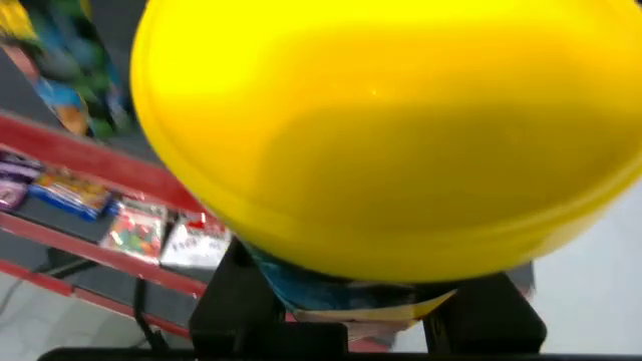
proximity winner the spot at pixel (76, 326) vs the spot at pixel (91, 206) ... the spot at pixel (91, 206)
proximity winner the spot at pixel (51, 290) vs the spot at pixel (28, 123) ... the spot at pixel (28, 123)
proximity winner the spot at pixel (37, 188) vs the spot at pixel (33, 338) ... the spot at pixel (37, 188)
the spot at pixel (121, 247) distance from viewpoint ... 68.2 centimetres
line length the spot at pixel (91, 206) to the spot at pixel (76, 326) ... 61.0 centimetres
